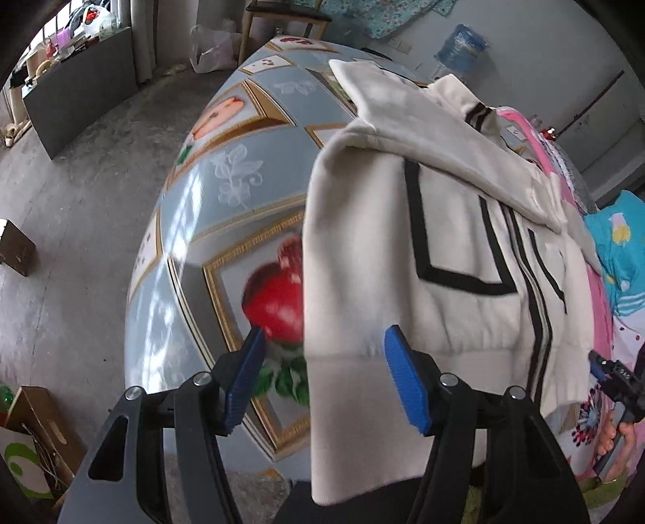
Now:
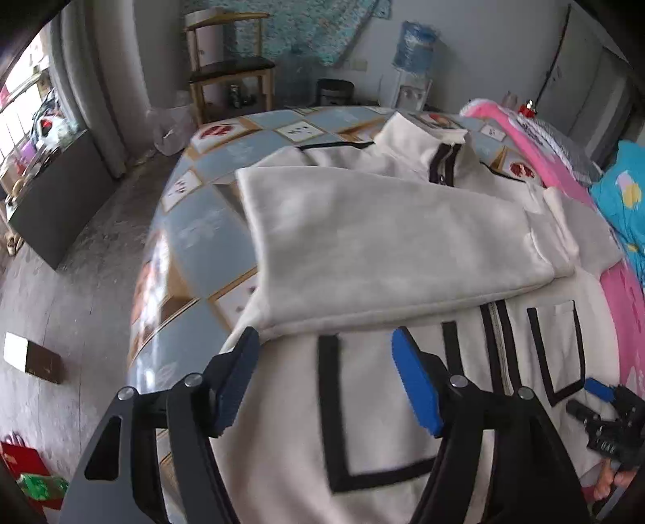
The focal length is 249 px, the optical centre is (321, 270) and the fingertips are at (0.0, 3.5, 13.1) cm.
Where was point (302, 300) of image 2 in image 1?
[395, 132]
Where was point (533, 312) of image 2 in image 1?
[532, 235]
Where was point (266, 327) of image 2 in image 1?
[371, 134]
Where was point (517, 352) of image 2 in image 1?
[525, 251]
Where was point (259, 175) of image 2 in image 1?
[350, 67]
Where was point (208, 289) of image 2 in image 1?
[305, 121]
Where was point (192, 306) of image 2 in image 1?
[288, 128]
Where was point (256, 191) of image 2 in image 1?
[349, 75]
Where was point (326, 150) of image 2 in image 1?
[397, 75]
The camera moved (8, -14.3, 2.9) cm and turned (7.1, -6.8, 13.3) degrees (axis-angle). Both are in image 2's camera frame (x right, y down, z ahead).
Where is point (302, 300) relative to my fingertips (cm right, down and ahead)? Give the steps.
In image 1: (395, 132)
Lens distortion: too large to triangulate
Depth by eye ≈ 18.3 cm
Right of the camera = (x − centre x) × depth / focal length = (302 − 321) × 18.3 / 249 = -1.4 cm
Down from the camera = (y − centre y) × depth / focal length = (300 − 270) × 18.3 / 249 = 2.2 cm
From the fingertips = (right, down, depth) − fingertips = (-1.4, 2.2, 18.3) − (0.0, 3.5, 13.1) = (-1.4, -1.3, 5.2) cm
Between the fingers? no
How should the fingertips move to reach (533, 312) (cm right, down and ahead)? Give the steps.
In image 1: (532, 235)
Lens distortion: too large to triangulate
Depth by eye ≈ 20.3 cm
Right of the camera ≈ 24.1 cm
Down from the camera ≈ 4.8 cm
From the fingertips = (right, down, depth) − fingertips = (24.1, 4.8, 20.3) − (0.0, 3.5, 13.1) = (24.1, 1.3, 7.2) cm
Between the fingers? no
